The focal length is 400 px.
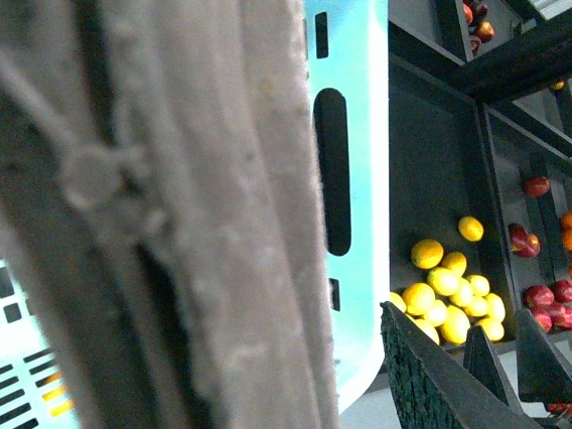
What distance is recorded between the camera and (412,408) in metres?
0.08

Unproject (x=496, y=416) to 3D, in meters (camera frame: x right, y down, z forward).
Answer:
(0.034, 0.033, 0.063)

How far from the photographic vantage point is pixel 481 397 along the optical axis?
0.222 ft

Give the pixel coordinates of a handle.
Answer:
(172, 210)

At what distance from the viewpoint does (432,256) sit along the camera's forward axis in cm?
83.5

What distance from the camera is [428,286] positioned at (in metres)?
0.81

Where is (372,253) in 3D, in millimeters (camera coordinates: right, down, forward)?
(52, 23, 241)

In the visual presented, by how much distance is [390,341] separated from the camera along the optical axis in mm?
92

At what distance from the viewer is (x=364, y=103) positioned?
239 mm

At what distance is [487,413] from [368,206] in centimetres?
18.3

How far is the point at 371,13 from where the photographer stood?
0.766 feet

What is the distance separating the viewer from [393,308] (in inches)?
3.72
